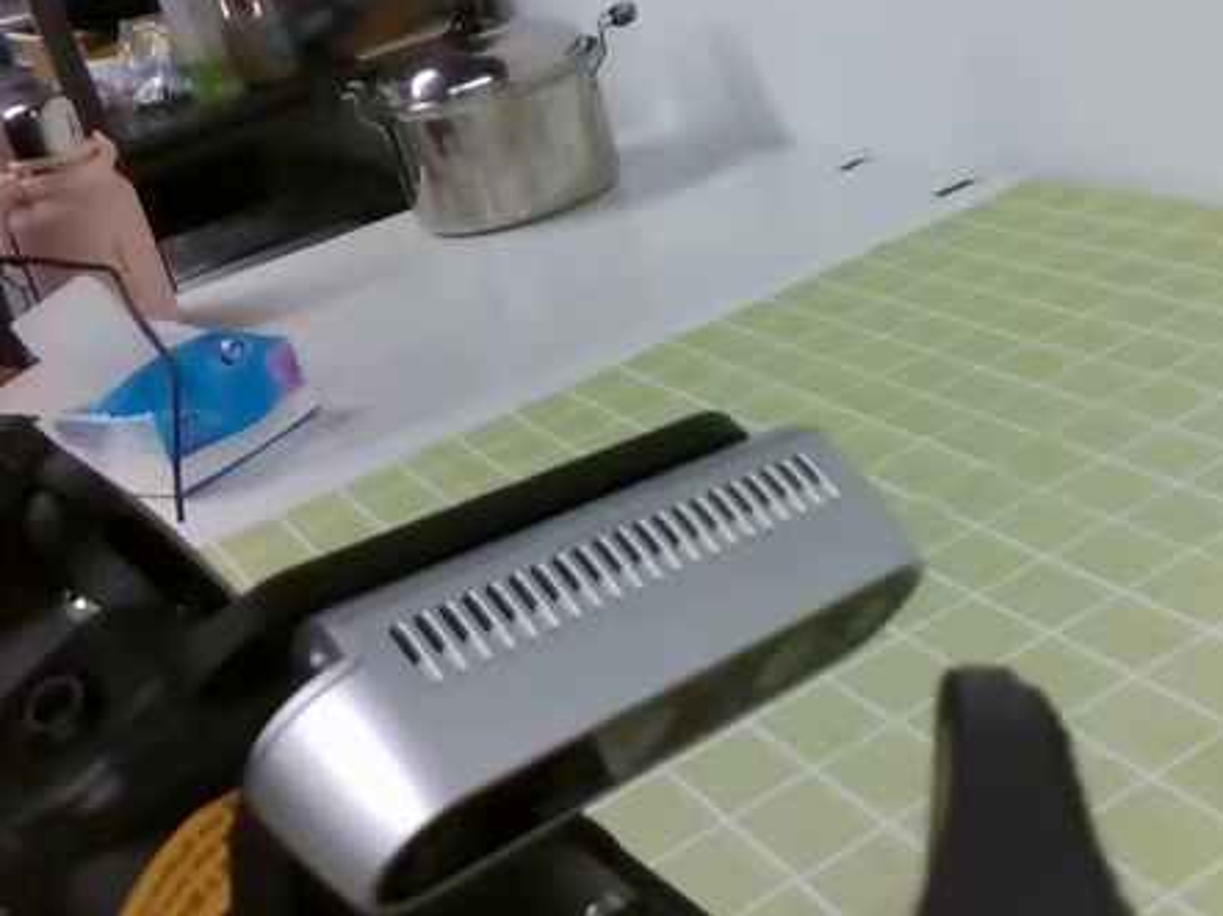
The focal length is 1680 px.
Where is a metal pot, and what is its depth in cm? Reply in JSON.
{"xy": [496, 123], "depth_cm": 144.7}
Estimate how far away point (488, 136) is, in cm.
145.1
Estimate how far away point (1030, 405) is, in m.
0.873
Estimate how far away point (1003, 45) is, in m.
1.212
